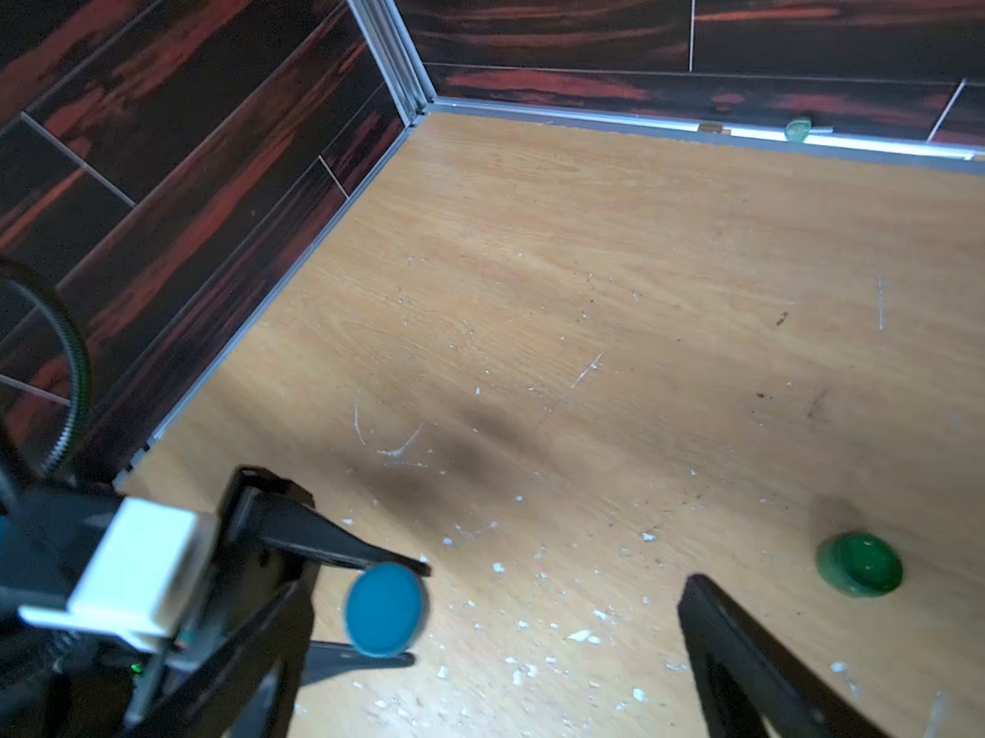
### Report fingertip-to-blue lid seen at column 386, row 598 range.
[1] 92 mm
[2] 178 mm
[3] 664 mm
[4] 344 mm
1

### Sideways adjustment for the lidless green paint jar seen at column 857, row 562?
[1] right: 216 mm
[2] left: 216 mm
1

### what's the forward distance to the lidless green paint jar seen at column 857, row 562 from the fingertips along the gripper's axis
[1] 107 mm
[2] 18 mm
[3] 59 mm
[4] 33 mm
1

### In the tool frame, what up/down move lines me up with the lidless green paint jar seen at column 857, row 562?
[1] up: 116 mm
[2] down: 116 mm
2

